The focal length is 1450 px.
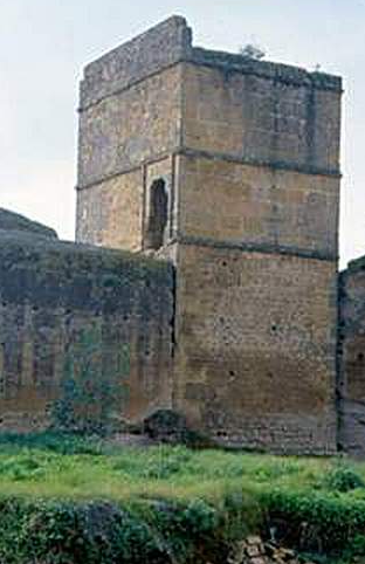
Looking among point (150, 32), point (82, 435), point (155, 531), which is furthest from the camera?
point (150, 32)

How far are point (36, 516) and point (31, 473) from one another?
2.25m

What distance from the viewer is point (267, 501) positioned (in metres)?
12.5

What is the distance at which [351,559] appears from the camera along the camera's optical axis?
486 inches

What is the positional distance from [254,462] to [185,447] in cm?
250

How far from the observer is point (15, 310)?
18.1m

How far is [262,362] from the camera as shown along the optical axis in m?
20.5

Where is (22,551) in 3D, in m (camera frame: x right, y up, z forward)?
(-1.15, -1.93, 10.38)

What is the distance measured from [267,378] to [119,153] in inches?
164

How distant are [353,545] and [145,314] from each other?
732 cm

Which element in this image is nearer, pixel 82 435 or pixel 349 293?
pixel 82 435

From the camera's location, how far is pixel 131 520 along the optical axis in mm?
11065

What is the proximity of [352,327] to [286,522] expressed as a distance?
926cm

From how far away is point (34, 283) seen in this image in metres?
18.3

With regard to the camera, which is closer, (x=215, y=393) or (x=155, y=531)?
(x=155, y=531)

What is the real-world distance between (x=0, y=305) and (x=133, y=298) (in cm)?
200

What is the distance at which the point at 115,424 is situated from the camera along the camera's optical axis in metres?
18.6

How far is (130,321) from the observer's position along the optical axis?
62.6 feet

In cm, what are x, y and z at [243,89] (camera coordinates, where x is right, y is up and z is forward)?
(87, 273, 2063)

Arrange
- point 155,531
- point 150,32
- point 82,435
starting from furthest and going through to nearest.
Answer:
point 150,32 → point 82,435 → point 155,531

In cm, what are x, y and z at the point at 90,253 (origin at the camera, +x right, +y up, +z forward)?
(-120, 38, 1898)

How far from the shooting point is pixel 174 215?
20155 mm
